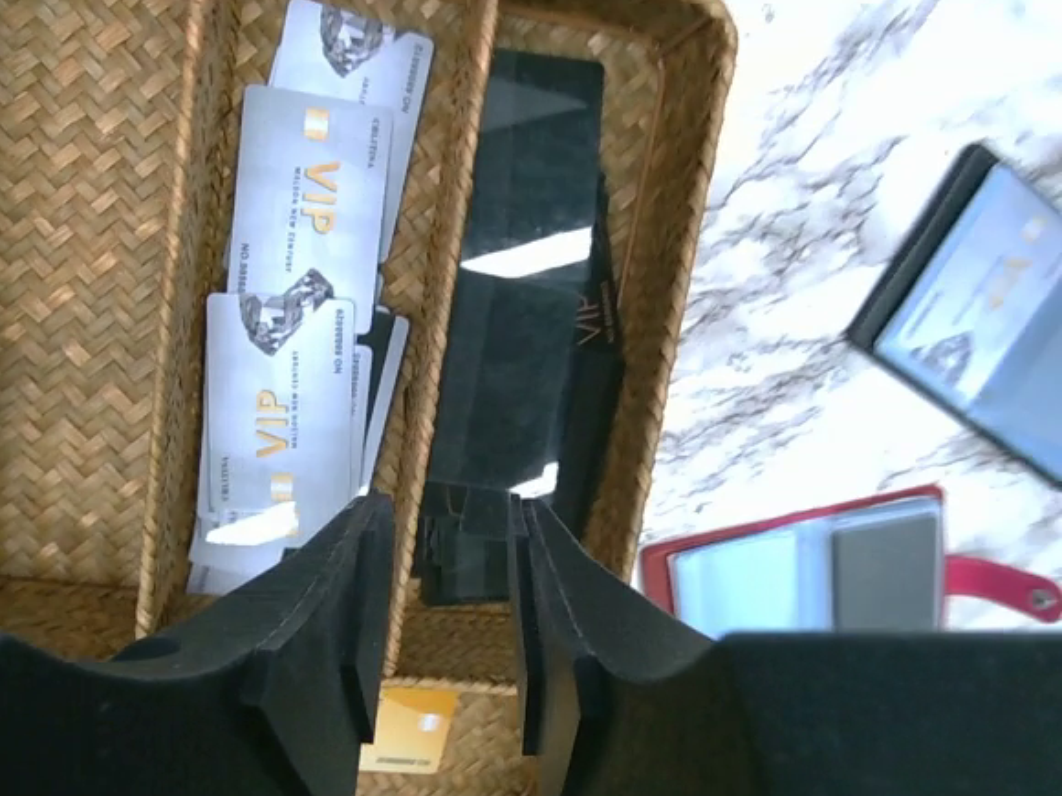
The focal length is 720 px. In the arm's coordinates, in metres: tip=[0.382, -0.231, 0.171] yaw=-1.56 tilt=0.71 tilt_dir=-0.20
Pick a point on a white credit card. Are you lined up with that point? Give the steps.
White credit card: at (315, 152)
Going straight down, the gripper lands at: (413, 425)
Gap right in the picture ~ -0.031 m
Gap up in the picture ~ 0.096 m
Picture right, in the arm's axes = (cos(yaw), sin(yaw)) = (cos(-1.56), sin(-1.56)) = (0.011, -1.000)
Picture up, in the arm's axes = (-sin(yaw), cos(yaw)) = (1.000, 0.011)
Move = gap right * picture right + gap up * picture up = -0.031 * (0.011, -1.000) + 0.096 * (1.000, 0.011) = (0.096, 0.032) m
Target = tip + move = (0.382, -0.231) + (0.096, 0.032) = (0.478, -0.199) m
Distance to move = sqrt(0.096**2 + 0.032**2) = 0.101 m
Lined up (within 0.02 m)? 0.101 >= 0.02, so no
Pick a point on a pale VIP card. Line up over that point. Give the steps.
Pale VIP card: at (279, 381)
Going straight down, the gripper lands at: (413, 425)
Gap right in the picture ~ -0.049 m
Gap up in the picture ~ 0.012 m
Picture right, in the arm's axes = (cos(yaw), sin(yaw)) = (cos(-1.56), sin(-1.56)) = (0.011, -1.000)
Picture up, in the arm's axes = (-sin(yaw), cos(yaw)) = (1.000, 0.011)
Move = gap right * picture right + gap up * picture up = -0.049 * (0.011, -1.000) + 0.012 * (1.000, 0.011) = (0.011, 0.049) m
Target = tip + move = (0.382, -0.231) + (0.011, 0.049) = (0.393, -0.182) m
Distance to move = sqrt(0.011**2 + 0.049**2) = 0.050 m
Lined up before moving (within 0.02 m)? 0.050 >= 0.02, so no
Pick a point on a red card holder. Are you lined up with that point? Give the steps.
Red card holder: at (1022, 591)
Going straight down, the gripper lands at: (413, 425)
Gap right in the picture ~ 0.290 m
Gap up in the picture ~ -0.097 m
Picture right, in the arm's axes = (cos(yaw), sin(yaw)) = (cos(-1.56), sin(-1.56)) = (0.011, -1.000)
Picture up, in the arm's axes = (-sin(yaw), cos(yaw)) = (1.000, 0.011)
Move = gap right * picture right + gap up * picture up = 0.290 * (0.011, -1.000) + (-0.097) * (1.000, 0.011) = (-0.094, -0.291) m
Target = tip + move = (0.382, -0.231) + (-0.094, -0.291) = (0.288, -0.522) m
Distance to move = sqrt((-0.094)**2 + (-0.291)**2) = 0.306 m
Lined up (within 0.02 m)? 0.306 >= 0.02, so no
